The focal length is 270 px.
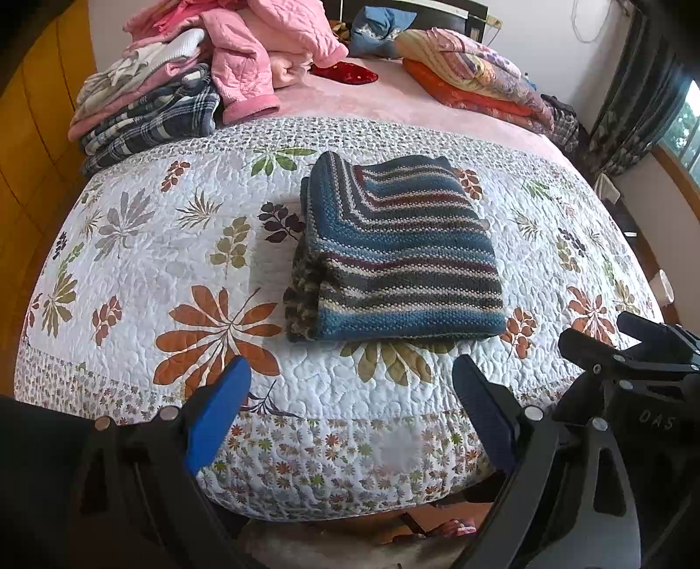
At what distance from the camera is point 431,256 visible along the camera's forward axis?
27.7 cm

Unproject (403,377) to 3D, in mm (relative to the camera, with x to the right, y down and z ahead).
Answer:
(55, 96, 272)

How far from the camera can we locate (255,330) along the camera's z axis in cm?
29.5

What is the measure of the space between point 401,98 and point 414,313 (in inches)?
31.19

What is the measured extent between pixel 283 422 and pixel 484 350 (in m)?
0.24

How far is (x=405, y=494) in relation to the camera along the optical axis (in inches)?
8.22

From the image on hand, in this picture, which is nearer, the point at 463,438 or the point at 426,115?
the point at 463,438

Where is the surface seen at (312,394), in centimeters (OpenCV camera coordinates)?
(-4.1, 10.9, 25.9)

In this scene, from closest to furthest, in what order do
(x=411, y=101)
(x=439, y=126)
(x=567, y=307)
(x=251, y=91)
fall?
(x=567, y=307), (x=251, y=91), (x=439, y=126), (x=411, y=101)

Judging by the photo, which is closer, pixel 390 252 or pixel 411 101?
pixel 390 252

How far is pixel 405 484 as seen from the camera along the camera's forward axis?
8.36 inches

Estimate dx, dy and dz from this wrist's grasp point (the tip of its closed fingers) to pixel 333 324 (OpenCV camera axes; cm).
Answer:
(-1.6, -0.3, 10.0)

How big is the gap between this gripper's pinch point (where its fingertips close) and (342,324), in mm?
112

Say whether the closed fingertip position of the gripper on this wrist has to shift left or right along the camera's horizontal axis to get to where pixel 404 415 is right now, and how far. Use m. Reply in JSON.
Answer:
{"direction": "right", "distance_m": 0.055}

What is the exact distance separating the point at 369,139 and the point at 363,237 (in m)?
0.37

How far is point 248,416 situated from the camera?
0.24 meters

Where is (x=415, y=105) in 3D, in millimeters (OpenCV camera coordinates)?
(202, -574, 691)

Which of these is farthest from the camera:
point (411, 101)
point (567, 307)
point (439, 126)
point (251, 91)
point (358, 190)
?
point (411, 101)

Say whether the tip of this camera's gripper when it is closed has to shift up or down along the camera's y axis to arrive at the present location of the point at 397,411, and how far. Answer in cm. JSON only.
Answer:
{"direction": "down", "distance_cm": 9.2}

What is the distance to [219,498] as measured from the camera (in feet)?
0.62

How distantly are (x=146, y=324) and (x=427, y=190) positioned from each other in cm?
41.8

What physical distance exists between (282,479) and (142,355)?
0.24 meters

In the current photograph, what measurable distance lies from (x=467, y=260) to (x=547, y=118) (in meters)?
0.98

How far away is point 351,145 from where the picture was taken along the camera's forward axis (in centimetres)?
50.8

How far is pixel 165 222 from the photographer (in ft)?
1.24

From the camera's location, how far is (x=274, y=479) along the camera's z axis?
0.671 ft

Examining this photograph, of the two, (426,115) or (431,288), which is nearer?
(431,288)
